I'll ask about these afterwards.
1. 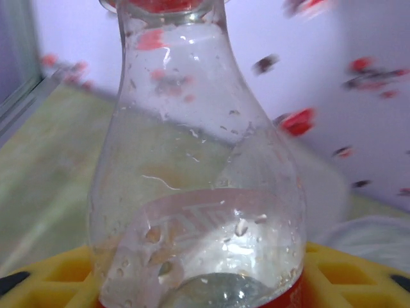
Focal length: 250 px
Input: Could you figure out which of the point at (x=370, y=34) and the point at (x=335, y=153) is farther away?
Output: the point at (x=335, y=153)
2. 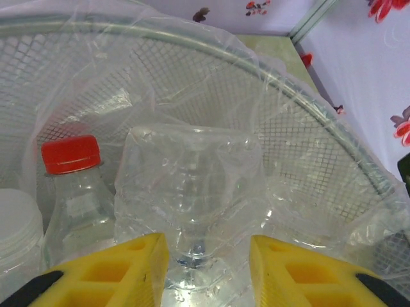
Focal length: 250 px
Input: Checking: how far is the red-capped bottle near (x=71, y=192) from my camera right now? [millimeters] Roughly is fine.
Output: 153 mm
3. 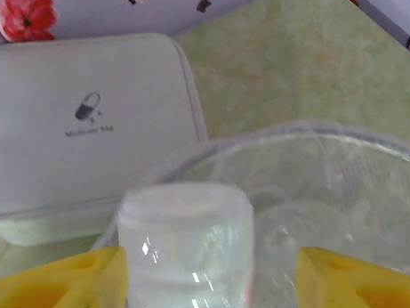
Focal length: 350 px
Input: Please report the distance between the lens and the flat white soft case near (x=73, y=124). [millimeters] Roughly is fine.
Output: 389 mm
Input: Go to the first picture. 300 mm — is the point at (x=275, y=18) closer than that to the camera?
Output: no
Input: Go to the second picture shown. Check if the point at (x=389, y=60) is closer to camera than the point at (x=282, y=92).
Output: no
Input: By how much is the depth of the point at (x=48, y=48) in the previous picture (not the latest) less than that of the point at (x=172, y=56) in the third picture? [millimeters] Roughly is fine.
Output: 347 mm
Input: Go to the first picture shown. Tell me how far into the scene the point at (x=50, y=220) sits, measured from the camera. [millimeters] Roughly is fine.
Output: 409 mm
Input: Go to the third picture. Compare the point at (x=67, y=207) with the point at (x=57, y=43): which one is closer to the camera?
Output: the point at (x=67, y=207)
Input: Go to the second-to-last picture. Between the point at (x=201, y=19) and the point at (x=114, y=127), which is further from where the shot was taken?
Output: the point at (x=201, y=19)
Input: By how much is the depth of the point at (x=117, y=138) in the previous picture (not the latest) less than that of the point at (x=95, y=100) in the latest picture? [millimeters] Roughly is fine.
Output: 242 mm
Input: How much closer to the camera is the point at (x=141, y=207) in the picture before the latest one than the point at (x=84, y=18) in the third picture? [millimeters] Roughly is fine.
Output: 279 mm
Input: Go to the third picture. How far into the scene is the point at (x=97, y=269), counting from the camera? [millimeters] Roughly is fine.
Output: 77 mm
